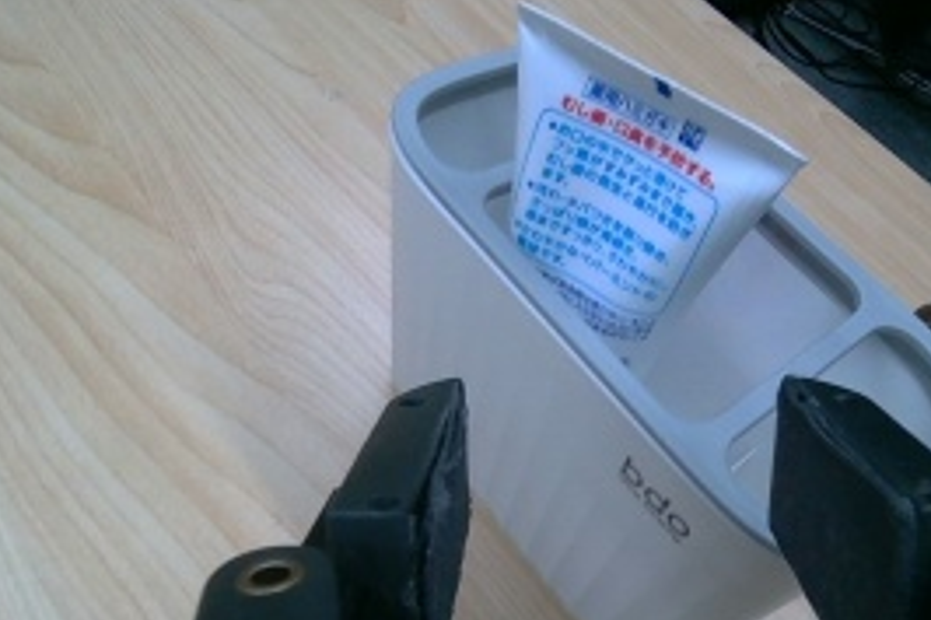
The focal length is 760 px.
The breadth of the white toothpaste tube at pixel (649, 176) is about 5 centimetres.
From the lens, the white toothpaste tube at pixel (649, 176) is about 15 centimetres away.
